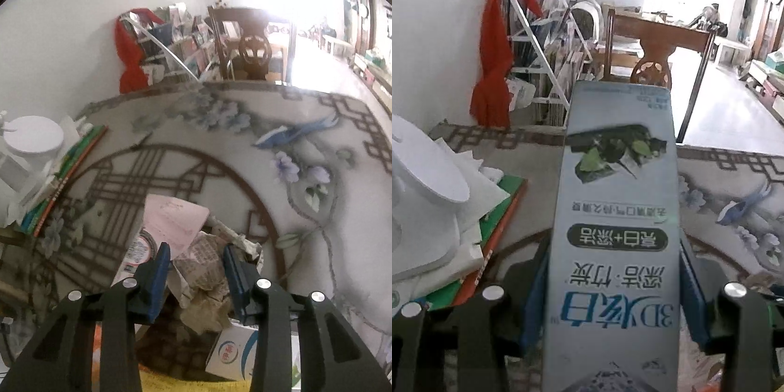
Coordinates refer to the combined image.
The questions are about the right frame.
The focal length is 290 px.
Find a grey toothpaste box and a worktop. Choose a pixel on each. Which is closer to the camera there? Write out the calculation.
Grey toothpaste box: at (618, 245), depth: about 10.6 cm
Worktop: at (758, 188), depth: about 54.3 cm
Comparison: 10.6 < 54.3
Answer: grey toothpaste box
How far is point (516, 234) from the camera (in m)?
0.386
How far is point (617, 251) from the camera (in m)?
0.105
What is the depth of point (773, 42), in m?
3.339
